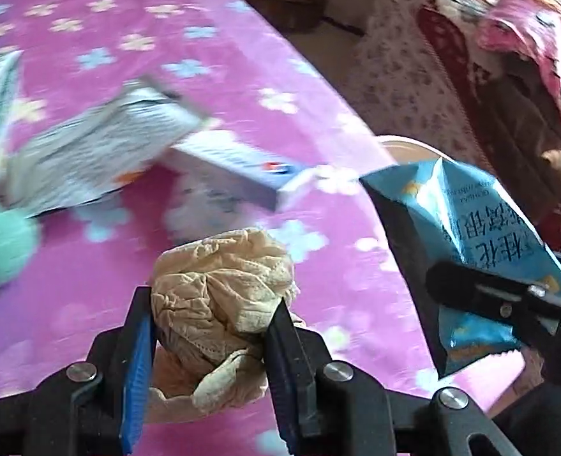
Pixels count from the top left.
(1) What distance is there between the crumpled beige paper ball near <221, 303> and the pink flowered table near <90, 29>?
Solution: ~41.0 centimeters.
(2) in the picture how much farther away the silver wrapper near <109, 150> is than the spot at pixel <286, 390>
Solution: ~13.0 centimeters.
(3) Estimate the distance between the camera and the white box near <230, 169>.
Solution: ~22.5 centimeters.
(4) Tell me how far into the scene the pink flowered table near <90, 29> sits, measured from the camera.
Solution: ~36.6 centimeters.
